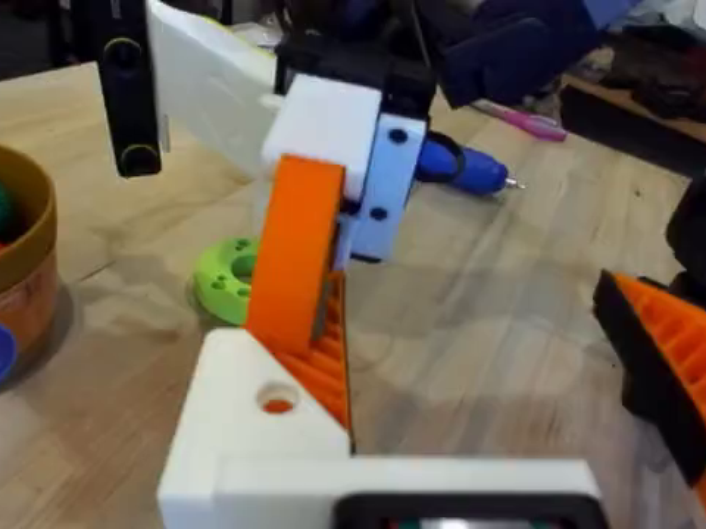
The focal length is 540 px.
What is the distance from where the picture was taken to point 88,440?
0.948ft

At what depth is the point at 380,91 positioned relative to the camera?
0.200 m

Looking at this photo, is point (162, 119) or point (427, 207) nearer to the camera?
point (162, 119)

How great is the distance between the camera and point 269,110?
0.782ft

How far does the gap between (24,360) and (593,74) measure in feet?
6.901

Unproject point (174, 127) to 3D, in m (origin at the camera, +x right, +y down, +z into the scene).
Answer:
(-0.200, -0.154, 0.598)

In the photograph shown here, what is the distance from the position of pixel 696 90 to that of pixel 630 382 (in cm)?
195.9

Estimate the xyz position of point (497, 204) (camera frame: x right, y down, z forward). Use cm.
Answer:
(16.9, -6.9, 62.8)

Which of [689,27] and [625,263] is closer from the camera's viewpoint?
[625,263]

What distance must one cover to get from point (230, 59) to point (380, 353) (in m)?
0.231

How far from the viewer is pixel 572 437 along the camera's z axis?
0.371 metres

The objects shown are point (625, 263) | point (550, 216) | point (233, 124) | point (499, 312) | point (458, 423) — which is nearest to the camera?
point (233, 124)

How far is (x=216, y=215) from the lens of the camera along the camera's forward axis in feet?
1.590

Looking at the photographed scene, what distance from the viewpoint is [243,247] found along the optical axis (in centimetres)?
42.5

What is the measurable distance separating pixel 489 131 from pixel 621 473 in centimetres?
57.1

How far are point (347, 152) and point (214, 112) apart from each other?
0.450ft

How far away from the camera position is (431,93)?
21.1 centimetres

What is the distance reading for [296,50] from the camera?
0.209 meters

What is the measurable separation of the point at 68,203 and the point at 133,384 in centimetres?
20.6

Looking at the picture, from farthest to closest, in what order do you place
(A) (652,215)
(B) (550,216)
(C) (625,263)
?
1. (A) (652,215)
2. (B) (550,216)
3. (C) (625,263)

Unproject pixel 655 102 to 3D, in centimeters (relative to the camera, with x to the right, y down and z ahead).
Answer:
(102.4, -55.0, 183.0)

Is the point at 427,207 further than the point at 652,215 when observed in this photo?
No

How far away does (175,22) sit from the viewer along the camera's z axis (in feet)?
0.834
